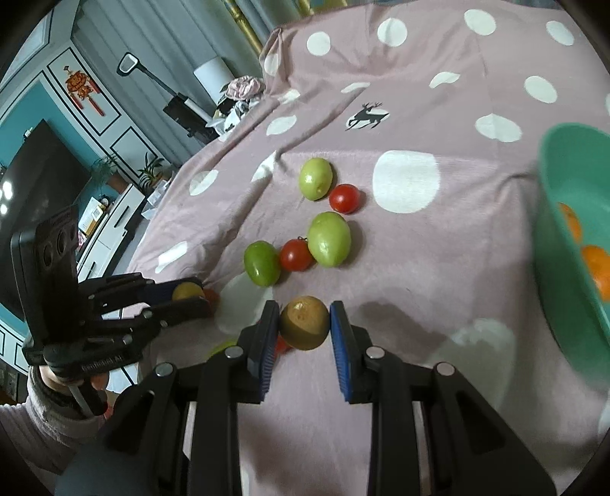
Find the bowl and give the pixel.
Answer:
(561, 237)

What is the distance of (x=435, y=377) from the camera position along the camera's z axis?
0.201 ft

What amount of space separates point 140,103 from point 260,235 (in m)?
2.156

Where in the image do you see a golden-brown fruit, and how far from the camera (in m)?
[304,324], 0.111 m

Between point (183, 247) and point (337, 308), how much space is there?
0.938ft

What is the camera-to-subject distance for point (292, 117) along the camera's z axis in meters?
0.415

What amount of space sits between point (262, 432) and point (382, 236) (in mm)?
185

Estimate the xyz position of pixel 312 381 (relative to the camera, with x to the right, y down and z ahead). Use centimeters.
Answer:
(0.4, 9.3, 14.6)

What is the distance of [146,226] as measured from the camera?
1.606 metres

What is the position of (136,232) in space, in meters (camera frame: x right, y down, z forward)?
(-1.488, -0.146, 1.646)

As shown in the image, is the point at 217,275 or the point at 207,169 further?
the point at 207,169

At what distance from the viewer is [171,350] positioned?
202mm

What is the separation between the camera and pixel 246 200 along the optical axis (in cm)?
26.5

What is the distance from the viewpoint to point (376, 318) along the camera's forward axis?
0.154 m

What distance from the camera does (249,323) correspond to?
19.7 centimetres

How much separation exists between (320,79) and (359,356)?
24.06 inches

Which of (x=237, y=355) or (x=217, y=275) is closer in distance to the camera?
(x=237, y=355)

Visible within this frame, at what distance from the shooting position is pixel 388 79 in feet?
1.245

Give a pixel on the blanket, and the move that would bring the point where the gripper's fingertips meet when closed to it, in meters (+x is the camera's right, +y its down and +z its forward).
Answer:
[419, 275], offset (0.082, -0.018, 0.027)

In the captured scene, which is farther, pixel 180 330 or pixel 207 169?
pixel 207 169
